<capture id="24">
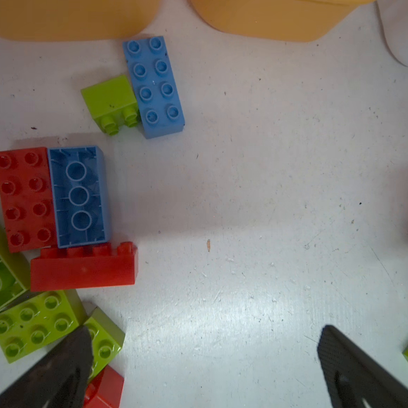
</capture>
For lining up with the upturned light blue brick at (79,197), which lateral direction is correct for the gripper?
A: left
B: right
A: left
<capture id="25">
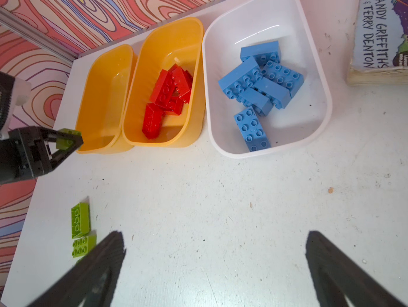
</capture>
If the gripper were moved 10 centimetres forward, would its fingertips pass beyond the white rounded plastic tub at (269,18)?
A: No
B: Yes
A: No
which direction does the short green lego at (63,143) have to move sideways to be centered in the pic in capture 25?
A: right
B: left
A: right
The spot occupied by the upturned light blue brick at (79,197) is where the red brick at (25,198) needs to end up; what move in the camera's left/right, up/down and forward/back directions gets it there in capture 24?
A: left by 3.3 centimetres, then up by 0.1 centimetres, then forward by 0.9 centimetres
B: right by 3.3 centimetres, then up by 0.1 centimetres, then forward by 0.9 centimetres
B: right by 3.3 centimetres, then up by 0.1 centimetres, then forward by 0.9 centimetres
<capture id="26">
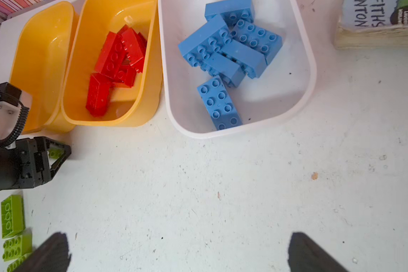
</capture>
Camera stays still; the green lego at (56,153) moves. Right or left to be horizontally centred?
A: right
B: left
A: right
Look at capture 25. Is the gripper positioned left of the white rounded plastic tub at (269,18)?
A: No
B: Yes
B: Yes
